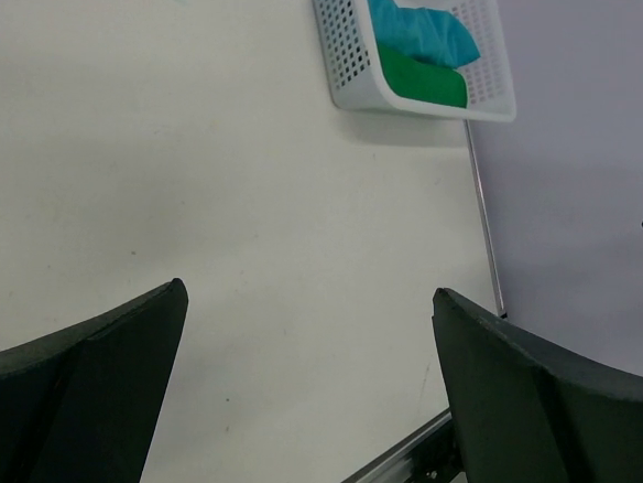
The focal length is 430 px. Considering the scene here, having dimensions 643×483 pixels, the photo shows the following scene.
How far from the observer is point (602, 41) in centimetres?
66.3

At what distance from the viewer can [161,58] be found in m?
0.40

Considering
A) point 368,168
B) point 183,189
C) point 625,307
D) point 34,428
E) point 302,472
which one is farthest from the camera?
point 625,307

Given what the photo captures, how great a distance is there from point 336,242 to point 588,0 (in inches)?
22.60

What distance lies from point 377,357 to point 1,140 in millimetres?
438

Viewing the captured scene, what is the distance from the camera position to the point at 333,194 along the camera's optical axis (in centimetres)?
52.7

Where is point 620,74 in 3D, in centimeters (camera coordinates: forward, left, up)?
(65.3, -46.1, 25.7)

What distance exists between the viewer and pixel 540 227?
2.522 feet

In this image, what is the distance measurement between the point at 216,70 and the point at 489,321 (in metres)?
0.41

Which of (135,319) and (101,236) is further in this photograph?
(101,236)

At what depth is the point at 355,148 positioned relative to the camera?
1.855 ft

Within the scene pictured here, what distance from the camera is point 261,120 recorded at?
1.538ft

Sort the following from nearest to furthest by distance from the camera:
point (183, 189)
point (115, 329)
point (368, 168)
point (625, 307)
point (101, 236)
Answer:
point (115, 329), point (101, 236), point (183, 189), point (368, 168), point (625, 307)

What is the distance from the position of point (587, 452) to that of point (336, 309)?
0.45 m

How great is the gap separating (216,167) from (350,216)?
0.19 metres

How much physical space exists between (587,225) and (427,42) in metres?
0.41

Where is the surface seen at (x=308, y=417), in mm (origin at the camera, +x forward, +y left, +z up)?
(459, 14, -188)

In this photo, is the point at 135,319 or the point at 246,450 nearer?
the point at 135,319

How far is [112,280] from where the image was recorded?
0.35 metres

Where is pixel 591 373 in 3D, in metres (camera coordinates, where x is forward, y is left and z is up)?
(0.077, -0.049, -0.024)

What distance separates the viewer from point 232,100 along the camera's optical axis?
0.45 meters

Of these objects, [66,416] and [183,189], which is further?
[183,189]

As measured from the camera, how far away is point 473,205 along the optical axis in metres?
0.76
